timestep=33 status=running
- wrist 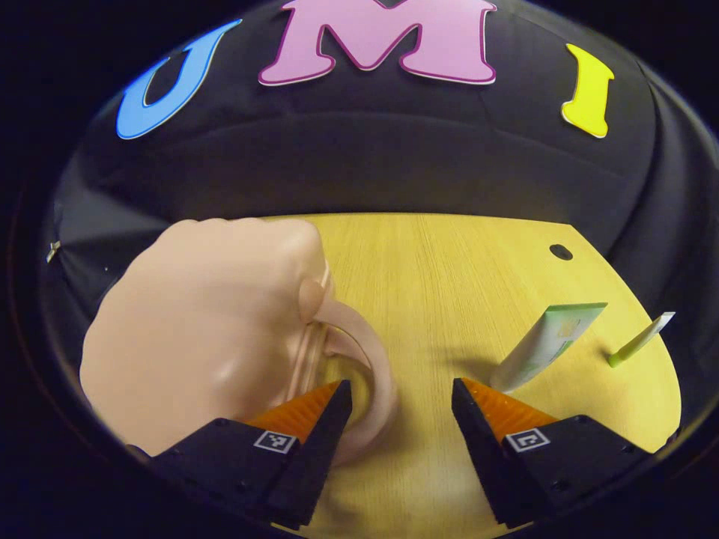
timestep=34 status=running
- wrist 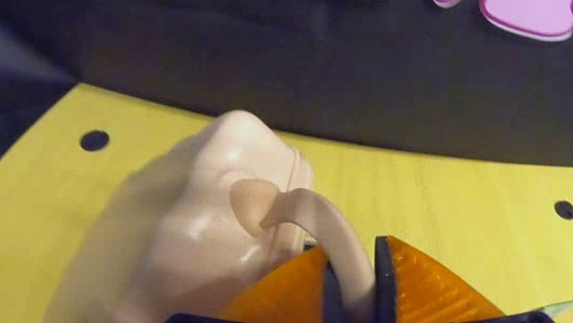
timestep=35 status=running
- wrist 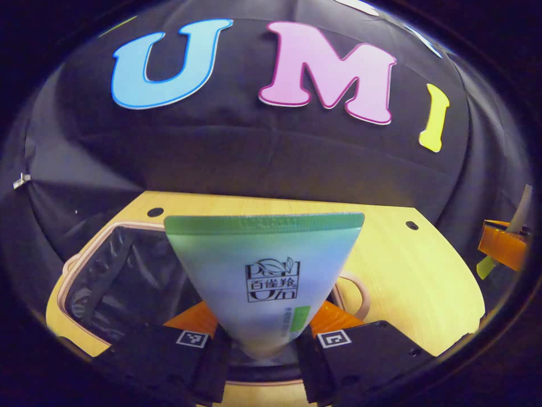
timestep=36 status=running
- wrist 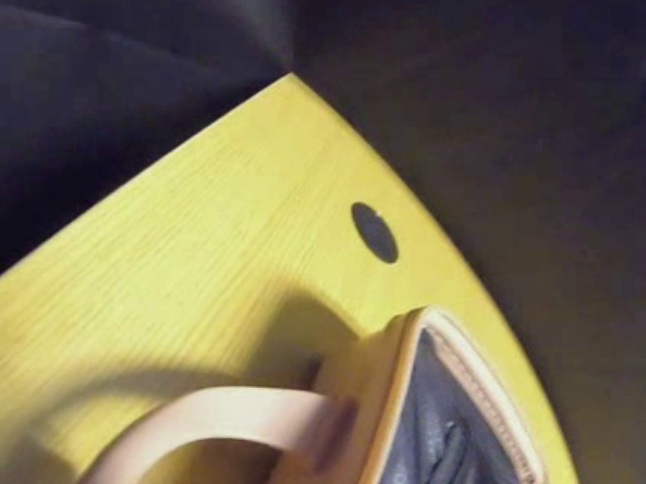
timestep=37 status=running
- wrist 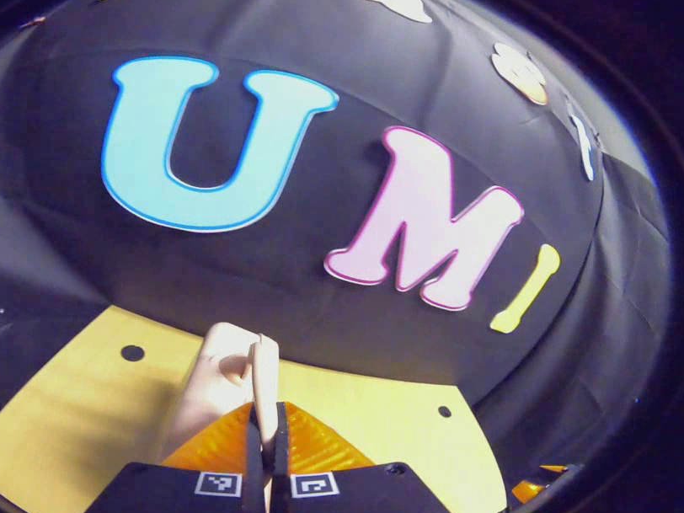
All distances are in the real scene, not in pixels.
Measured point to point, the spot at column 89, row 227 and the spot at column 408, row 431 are 89.4 cm apart.
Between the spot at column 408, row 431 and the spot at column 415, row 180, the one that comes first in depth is the spot at column 415, row 180.
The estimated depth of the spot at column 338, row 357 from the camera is 60.5 cm.
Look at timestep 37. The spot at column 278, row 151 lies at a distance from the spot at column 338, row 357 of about 51.7 cm.
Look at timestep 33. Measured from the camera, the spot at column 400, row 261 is 38.9 cm away.
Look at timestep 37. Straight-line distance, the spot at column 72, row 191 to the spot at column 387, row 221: 55.3 cm.
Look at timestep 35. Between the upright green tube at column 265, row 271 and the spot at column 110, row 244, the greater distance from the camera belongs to the spot at column 110, row 244.
